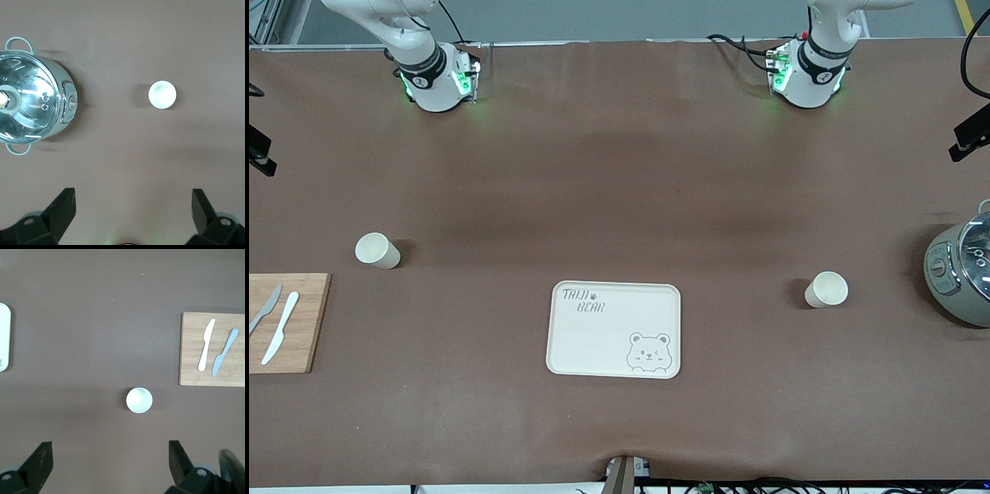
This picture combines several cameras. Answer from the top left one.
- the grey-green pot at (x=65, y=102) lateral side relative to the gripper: Left.
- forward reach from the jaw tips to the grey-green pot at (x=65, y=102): 37.2cm.
